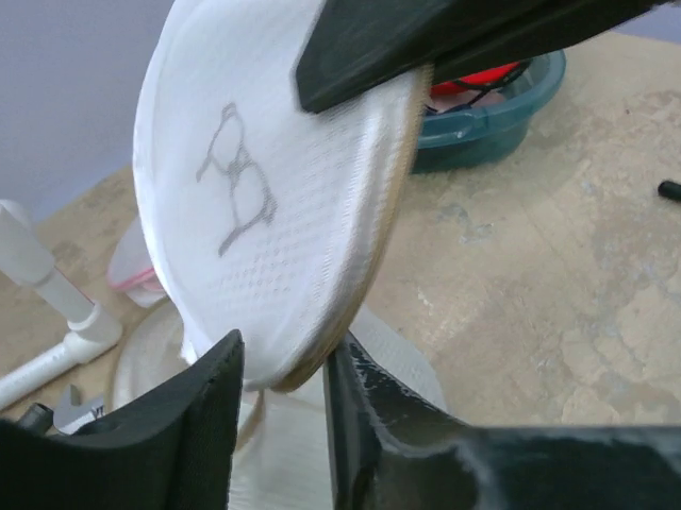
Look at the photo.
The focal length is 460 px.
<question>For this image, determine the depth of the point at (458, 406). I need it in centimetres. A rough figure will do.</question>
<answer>33 centimetres</answer>
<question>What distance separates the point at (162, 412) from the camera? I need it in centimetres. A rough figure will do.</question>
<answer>8 centimetres</answer>
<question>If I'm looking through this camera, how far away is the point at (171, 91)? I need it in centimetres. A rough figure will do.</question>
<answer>18 centimetres</answer>
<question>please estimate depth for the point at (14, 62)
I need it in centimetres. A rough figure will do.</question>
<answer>52 centimetres</answer>
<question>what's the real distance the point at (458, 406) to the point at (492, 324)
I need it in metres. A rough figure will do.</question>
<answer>0.07 metres</answer>
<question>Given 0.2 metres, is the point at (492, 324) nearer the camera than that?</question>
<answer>No</answer>
